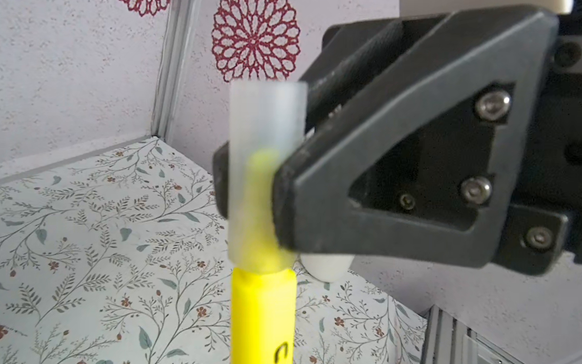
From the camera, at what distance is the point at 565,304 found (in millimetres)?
642

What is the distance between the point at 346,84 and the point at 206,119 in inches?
30.87

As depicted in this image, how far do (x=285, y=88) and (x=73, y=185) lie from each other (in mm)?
659

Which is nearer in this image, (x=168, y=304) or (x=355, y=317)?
(x=168, y=304)

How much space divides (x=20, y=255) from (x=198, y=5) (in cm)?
57.0

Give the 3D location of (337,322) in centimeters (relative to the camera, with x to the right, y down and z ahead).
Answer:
(7.5, 22.5, 59.4)

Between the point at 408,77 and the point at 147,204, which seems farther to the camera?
the point at 147,204

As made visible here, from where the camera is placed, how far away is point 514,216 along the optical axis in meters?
0.110

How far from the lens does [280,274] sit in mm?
74

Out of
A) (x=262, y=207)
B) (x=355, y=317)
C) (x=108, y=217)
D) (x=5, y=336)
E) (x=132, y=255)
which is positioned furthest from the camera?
(x=355, y=317)

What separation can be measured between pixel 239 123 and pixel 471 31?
2.48 inches

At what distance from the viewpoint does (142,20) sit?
710 mm

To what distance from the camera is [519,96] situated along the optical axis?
0.096 metres

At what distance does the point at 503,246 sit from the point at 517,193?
0.052 ft

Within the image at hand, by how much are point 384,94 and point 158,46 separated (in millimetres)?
810

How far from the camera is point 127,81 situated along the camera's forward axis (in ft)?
2.448

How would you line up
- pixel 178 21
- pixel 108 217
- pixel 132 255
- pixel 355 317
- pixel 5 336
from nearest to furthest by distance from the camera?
pixel 5 336 → pixel 132 255 → pixel 108 217 → pixel 355 317 → pixel 178 21

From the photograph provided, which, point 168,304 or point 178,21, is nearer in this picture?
point 168,304

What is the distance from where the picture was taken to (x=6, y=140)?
0.568 meters

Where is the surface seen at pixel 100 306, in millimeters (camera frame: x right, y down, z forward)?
(-256, 157, 444)

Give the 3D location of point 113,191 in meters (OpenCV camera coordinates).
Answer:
(-0.330, 0.018, 0.630)

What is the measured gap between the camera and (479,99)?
0.097 meters

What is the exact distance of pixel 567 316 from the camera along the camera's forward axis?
2.121 feet
